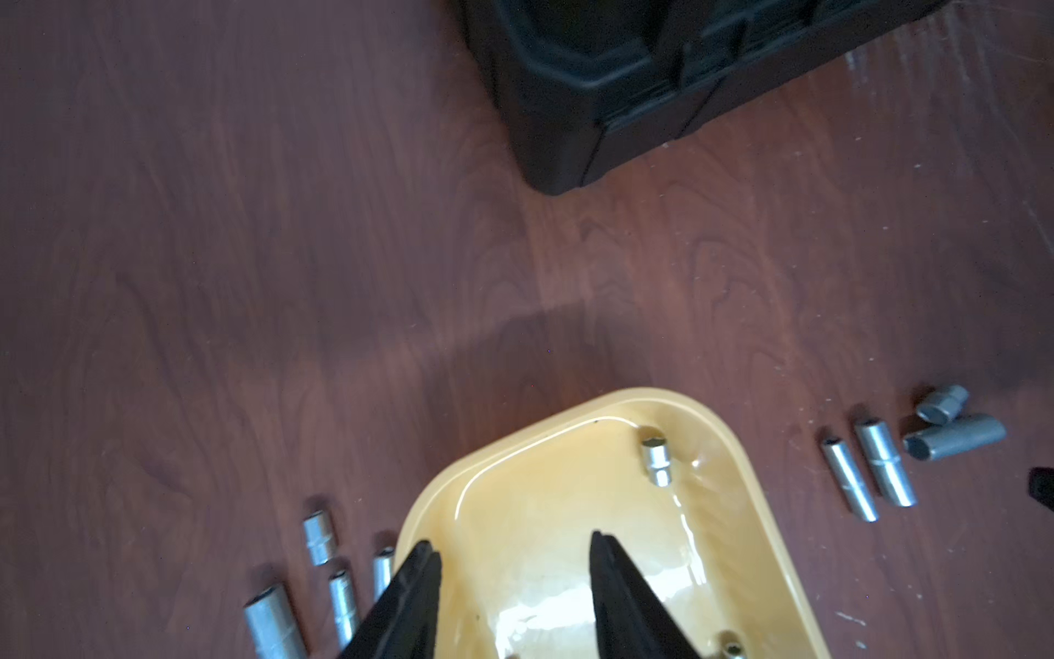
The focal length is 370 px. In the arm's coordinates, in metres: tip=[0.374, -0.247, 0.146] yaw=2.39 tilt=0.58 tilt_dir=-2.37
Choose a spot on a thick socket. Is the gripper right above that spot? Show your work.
Thick socket: pixel (873, 431)
Spot straight below the gripper: (514, 446)
Error right in the image: about 0.218 m
Error up in the image: about 0.008 m
Image right, in the arm's axes = (cos(yaw), sin(yaw)) = (cos(2.39), sin(2.39)) = (-0.731, 0.683)
Image up, in the arm's axes = (-sin(yaw), cos(yaw)) = (-0.683, -0.731)
Move = error right * image right + error up * image up = 0.218 * (-0.731, 0.683) + 0.008 * (-0.683, -0.731) = (-0.165, 0.143) m
Goal = tip + move = (0.374, -0.247) + (-0.165, 0.143) = (0.209, -0.104) m
Distance to move = sqrt((-0.165)^2 + 0.143^2) = 0.218 m
Lined up (within 0.02 m)? 0.218 >= 0.02, so no
